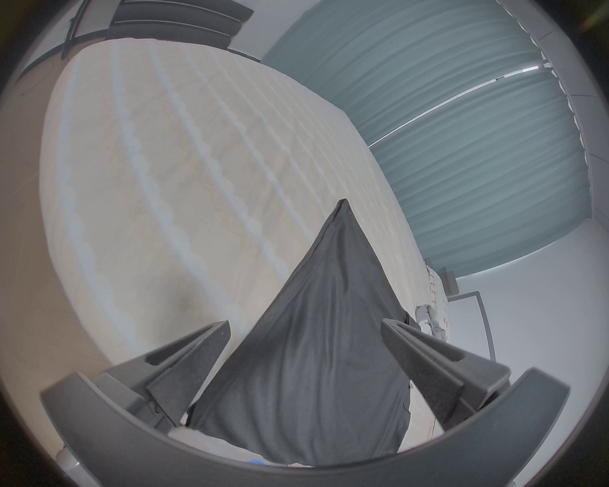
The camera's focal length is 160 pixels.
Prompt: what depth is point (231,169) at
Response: 18.0 cm

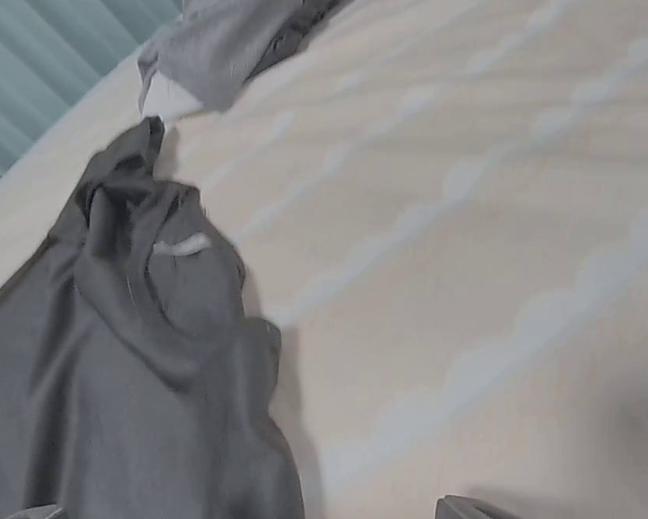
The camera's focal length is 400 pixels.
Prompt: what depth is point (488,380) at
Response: 12.6 cm

